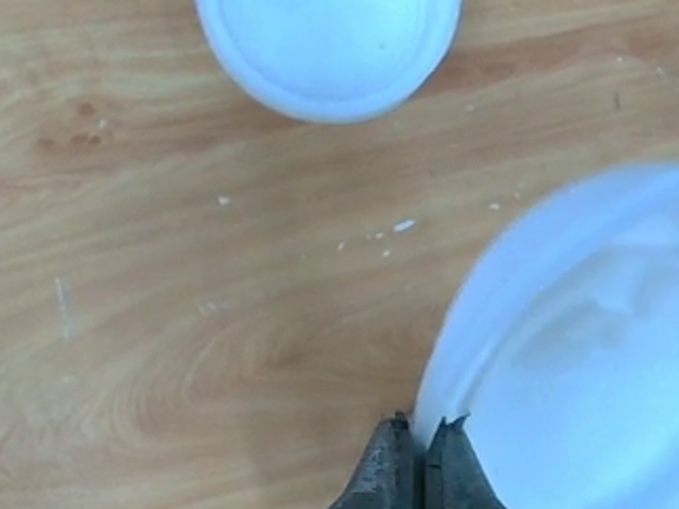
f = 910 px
The distance between the camera and the surface at (240, 301) comes out to 13.9 inches.
The surface at (627, 146) has a depth from the camera of 14.9 inches.
Relative to the camera, the surface at (566, 341) sits at a depth of 5.8 inches.
The surface at (663, 184) lies at roughly 5.6 inches from the camera.
The depth of the surface at (673, 93) is 15.0 inches.
In this image, the depth of the surface at (108, 3) is roughly 13.8 inches.
The surface at (673, 93) and the surface at (108, 3) sit about 9.0 inches from each other.
